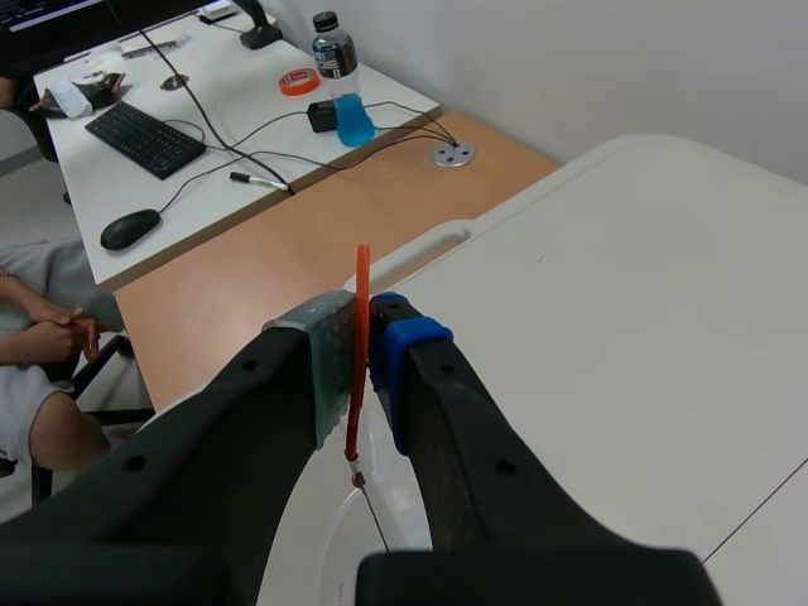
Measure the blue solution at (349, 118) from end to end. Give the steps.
Real span ≈ 8.9 cm
Edges: (340, 96), (361, 144)
Span in the image = √((361 − 340)² + (144 − 96)²) = 52 px
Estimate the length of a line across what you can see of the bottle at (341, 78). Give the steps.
Real span ≈ 5.4 cm
Edges: (327, 83), (357, 74)
Span in the image = √((357 − 327)² + (83 − 74)²) = 31 px
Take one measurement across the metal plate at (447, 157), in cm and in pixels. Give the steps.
Real span ≈ 7.1 cm
Edges: (433, 154), (474, 154)
Span in the image = 474 − 433 = 41 px
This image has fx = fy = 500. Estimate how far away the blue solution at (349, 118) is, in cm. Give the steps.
Depth = focal length × real span / span in the image = 500 × 8.9 / 52 = 85.6 cm
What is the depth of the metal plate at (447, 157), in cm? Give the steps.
Depth = focal length × real span / span in the image = 500 × 7.1 / 41 = 86.6 cm
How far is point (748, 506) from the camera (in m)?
0.252
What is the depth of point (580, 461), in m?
0.282
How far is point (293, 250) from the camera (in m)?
0.770
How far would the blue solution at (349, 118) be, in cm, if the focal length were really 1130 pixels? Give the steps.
Depth = focal length × real span / span in the image = 1130 × 8.9 / 52 = 193.4 cm
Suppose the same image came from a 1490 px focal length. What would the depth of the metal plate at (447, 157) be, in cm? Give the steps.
Depth = focal length × real span / span in the image = 1490 × 7.1 / 41 = 258.0 cm
